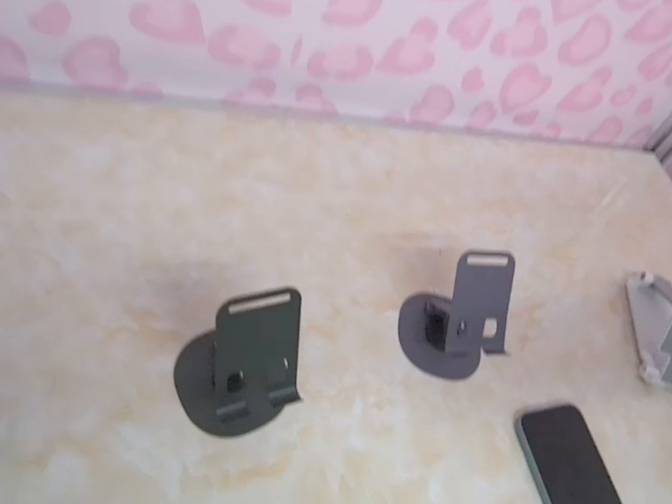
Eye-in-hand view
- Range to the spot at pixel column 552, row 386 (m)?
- 0.546 m
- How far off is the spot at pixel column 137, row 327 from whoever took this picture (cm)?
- 46.8 cm
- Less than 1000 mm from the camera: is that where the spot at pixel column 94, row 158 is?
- yes
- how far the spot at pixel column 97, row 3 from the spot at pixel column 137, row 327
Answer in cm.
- 28.5 cm
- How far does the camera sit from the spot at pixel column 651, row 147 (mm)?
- 875 mm
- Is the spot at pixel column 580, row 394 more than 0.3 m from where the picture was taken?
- yes
